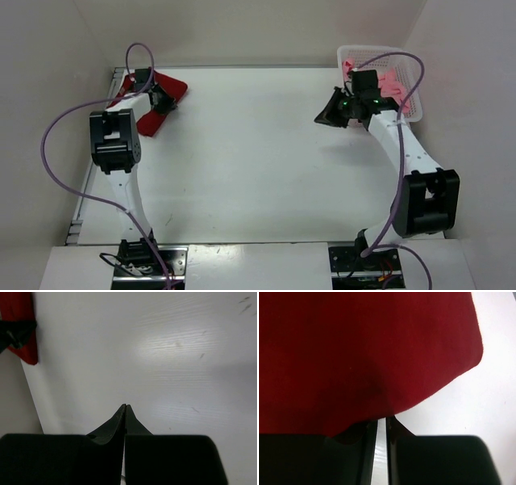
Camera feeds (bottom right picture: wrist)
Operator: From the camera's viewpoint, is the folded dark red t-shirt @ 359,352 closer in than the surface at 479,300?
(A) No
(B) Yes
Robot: B
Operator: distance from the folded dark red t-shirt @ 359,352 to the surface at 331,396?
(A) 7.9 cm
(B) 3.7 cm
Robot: B
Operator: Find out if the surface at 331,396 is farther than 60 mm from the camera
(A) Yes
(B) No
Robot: A
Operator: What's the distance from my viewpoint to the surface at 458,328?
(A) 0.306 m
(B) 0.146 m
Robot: B
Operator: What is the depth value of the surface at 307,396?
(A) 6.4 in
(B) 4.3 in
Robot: B
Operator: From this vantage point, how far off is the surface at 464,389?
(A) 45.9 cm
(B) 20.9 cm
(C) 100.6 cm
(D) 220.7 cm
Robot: B
